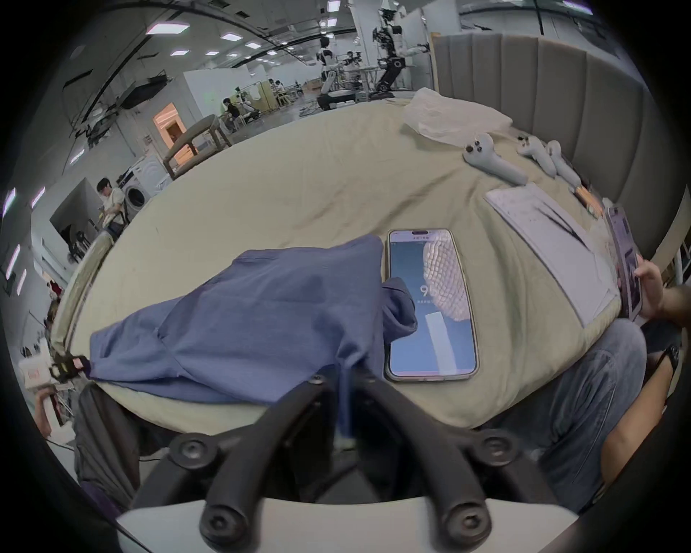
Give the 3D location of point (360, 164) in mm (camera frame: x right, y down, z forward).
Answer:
(26, -205, 336)

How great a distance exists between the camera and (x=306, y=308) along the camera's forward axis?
14.9 cm

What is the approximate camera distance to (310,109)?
3.40m

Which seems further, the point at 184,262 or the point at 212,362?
the point at 184,262

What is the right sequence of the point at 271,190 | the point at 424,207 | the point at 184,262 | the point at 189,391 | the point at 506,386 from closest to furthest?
the point at 506,386
the point at 189,391
the point at 424,207
the point at 184,262
the point at 271,190

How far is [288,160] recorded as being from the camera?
1.393 feet

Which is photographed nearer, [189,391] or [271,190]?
[189,391]

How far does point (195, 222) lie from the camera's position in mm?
365

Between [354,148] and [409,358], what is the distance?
417mm

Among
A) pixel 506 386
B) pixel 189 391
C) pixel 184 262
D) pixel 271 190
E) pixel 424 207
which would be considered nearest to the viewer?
pixel 506 386

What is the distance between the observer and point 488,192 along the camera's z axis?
0.24 m

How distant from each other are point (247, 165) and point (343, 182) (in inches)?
14.53

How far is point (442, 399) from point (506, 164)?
36.1 cm

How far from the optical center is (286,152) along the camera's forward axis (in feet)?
1.54

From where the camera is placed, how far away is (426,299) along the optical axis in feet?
0.55

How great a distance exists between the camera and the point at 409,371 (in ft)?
0.45

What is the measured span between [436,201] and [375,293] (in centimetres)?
18.2

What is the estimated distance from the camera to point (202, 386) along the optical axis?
0.14 metres

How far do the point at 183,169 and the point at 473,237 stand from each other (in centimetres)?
208.6

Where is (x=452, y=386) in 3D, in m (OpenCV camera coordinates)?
(0.079, 0.082, 0.126)

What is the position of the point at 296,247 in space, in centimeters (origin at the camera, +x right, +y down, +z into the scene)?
(-5.9, -3.4, 23.5)

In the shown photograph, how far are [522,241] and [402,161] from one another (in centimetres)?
24.0

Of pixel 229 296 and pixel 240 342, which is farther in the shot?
pixel 229 296
